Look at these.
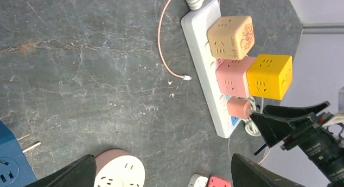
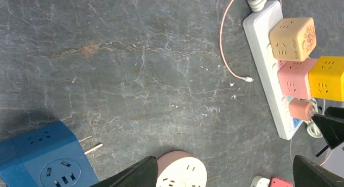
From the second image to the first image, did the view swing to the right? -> yes
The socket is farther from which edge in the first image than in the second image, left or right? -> right
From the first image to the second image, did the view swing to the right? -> no
